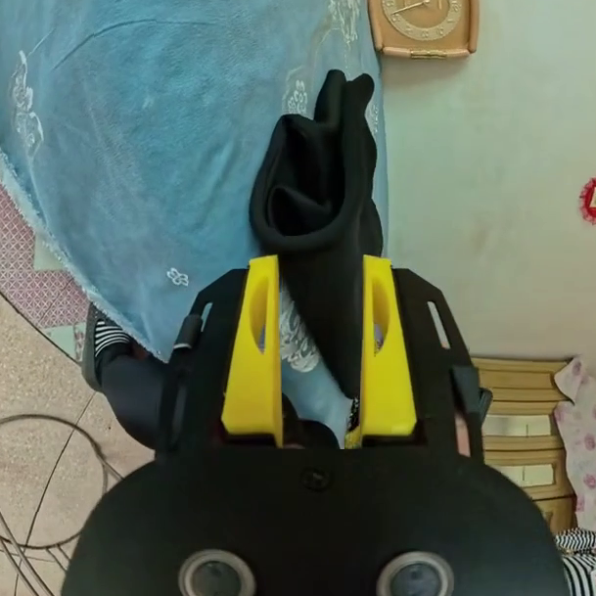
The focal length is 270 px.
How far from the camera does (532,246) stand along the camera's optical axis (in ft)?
3.502

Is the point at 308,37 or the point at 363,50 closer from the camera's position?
the point at 308,37

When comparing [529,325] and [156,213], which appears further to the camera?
[529,325]

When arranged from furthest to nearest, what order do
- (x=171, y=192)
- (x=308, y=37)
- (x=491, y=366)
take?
(x=491, y=366) → (x=308, y=37) → (x=171, y=192)

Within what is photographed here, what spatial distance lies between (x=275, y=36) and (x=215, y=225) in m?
0.195

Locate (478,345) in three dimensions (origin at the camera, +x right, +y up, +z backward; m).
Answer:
(1.395, -0.405, -1.848)

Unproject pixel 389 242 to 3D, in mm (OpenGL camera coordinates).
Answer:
(495, 295, -1396)

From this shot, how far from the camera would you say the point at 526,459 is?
1328 millimetres

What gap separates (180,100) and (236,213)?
91 millimetres

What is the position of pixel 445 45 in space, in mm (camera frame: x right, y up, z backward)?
(480, 822, -567)

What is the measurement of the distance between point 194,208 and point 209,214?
0.042 feet

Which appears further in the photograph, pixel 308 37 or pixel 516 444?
pixel 516 444

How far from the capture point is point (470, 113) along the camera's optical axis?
756mm

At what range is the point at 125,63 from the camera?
0.094 metres

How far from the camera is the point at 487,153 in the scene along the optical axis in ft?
2.775

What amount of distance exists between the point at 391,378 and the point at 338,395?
20.83 inches

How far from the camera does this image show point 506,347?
1748 mm

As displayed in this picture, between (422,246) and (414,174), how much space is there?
0.421 meters

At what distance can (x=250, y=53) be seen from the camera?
16.0 cm

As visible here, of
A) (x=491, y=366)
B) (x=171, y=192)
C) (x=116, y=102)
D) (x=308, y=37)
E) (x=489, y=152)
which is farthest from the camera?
(x=491, y=366)

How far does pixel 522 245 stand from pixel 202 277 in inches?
60.04

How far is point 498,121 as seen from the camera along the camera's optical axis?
0.730 m

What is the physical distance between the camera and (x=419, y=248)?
4.465 ft
